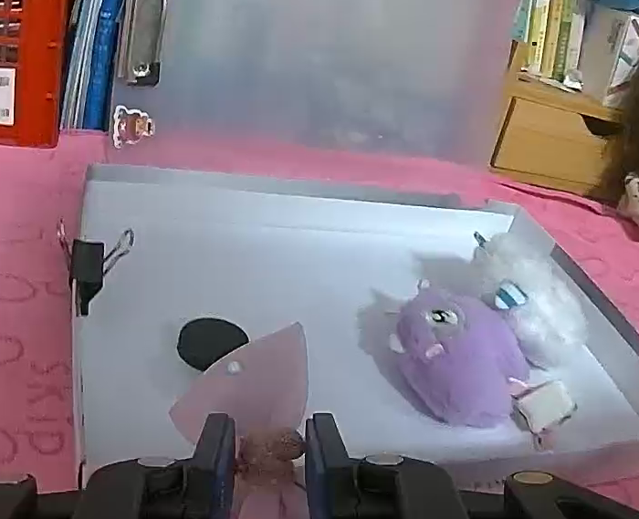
From where this photo was taken, how far away is the sheer pink bow at pixel x=268, y=386? 6.2 inches
How far does the white tray at pixel x=624, y=349 lie from the point of view of this shot? 14.4 inches
Determine whether the point at x=594, y=198 is positioned farther from the camera than the point at x=265, y=261. Answer yes or no. yes
Given the point at x=57, y=0 and the point at x=598, y=463, return the one closer to the camera. the point at x=598, y=463
